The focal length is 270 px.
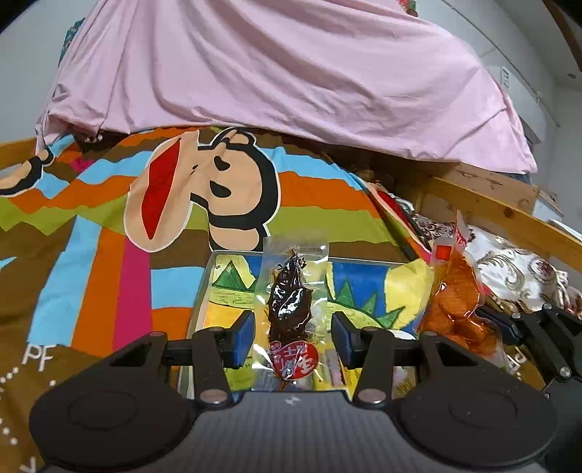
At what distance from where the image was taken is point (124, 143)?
1.569 feet

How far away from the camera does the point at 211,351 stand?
0.266 feet

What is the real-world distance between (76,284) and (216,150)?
366 millimetres

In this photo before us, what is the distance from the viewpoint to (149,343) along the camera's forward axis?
0.082 meters

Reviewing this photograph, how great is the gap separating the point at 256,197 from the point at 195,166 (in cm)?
12.9

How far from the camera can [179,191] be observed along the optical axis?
39.8cm

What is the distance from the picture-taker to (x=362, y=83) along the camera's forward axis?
56.6 centimetres

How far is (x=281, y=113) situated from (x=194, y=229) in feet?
1.320

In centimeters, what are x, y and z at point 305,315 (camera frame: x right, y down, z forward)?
(0.7, 3.7, 15.7)

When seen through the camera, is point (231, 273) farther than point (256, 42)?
No

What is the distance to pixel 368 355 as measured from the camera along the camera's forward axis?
0.080 metres

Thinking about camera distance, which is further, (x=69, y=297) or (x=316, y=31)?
(x=316, y=31)

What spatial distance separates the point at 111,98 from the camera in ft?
1.710

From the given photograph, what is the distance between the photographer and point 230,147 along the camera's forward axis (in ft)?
1.736

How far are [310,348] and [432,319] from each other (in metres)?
0.094

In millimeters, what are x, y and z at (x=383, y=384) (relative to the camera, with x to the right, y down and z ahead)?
(24, 35, 64)

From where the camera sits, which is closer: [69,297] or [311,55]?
[69,297]
